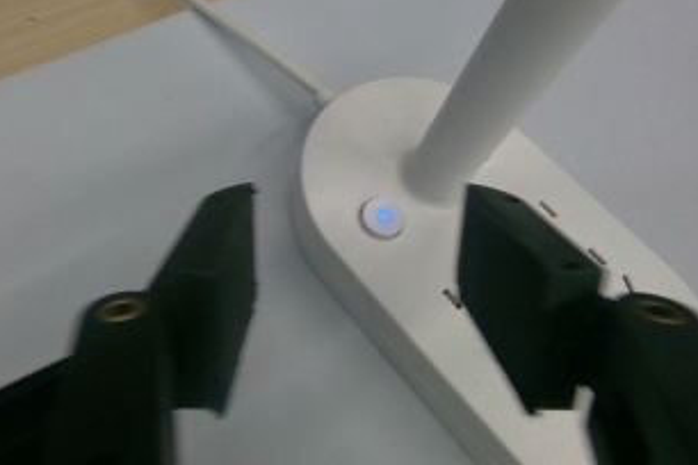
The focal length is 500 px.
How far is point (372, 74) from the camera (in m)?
0.250
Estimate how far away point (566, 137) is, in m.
0.250
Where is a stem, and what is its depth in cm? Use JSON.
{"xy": [516, 55], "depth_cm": 12.1}
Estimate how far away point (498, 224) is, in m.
0.086
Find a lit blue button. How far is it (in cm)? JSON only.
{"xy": [384, 217], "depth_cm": 17.6}
